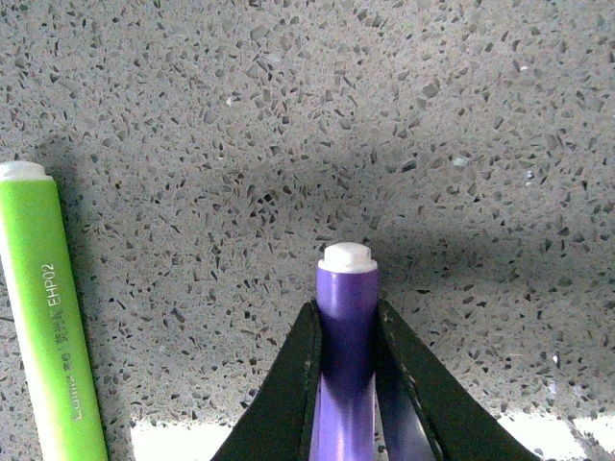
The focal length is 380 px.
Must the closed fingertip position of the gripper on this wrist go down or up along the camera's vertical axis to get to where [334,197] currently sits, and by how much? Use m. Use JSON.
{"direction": "up", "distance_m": 0.032}

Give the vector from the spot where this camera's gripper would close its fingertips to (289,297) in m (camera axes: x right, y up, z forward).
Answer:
(-0.014, 0.004, 0.006)

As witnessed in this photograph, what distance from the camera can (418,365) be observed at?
0.244ft

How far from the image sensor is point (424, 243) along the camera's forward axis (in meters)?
0.102

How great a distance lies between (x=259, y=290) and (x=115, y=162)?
0.184 ft

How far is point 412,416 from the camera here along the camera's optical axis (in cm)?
6.6

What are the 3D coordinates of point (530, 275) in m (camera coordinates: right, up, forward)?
(0.058, -0.010, 0.099)

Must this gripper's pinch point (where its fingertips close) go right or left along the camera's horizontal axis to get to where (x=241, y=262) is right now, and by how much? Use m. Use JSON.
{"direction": "left", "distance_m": 0.028}

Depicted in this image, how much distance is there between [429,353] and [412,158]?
0.162 feet

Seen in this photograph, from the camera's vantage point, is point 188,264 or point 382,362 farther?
point 188,264

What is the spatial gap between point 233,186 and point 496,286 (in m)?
0.076

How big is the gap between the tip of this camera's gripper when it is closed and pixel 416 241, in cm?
2.8

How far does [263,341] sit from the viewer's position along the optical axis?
0.360 feet

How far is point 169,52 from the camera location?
0.349 feet

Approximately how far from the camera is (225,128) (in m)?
0.106

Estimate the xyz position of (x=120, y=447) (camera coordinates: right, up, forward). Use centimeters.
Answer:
(-5.8, -6.6, 11.9)

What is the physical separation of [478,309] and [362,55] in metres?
0.074

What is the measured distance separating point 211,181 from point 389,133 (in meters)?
0.050

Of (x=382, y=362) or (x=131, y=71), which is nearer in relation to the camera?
(x=382, y=362)

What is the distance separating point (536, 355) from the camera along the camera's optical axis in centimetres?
10.1

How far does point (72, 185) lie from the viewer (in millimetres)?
113

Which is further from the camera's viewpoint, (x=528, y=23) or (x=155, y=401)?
(x=155, y=401)

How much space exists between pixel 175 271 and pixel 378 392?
0.065m

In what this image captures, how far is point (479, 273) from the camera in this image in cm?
10.1

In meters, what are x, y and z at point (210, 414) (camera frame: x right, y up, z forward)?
(-0.029, -0.053, 0.114)
